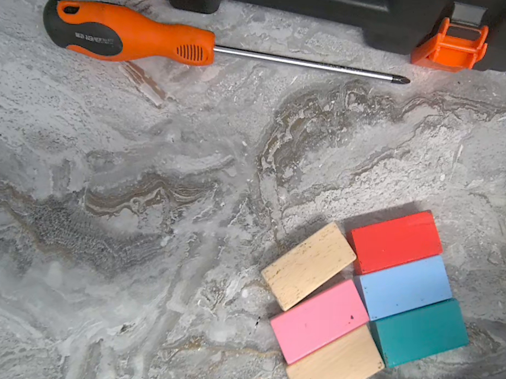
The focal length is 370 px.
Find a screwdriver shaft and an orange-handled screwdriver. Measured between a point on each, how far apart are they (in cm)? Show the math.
Screwdriver shaft: at (219, 48), depth ≈ 27.0 cm
Orange-handled screwdriver: at (99, 30), depth ≈ 23.9 cm
Difference in the image plane ≈ 7.2 cm
Depth difference = 27.0 - 23.9 = 3.1 cm
Total distance = √(difference in the image plane² + depth difference²) = √(7.2² + 3.1²) = 7.8 cm
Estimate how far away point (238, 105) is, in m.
0.271
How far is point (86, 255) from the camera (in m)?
0.243
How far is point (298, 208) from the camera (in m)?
0.263
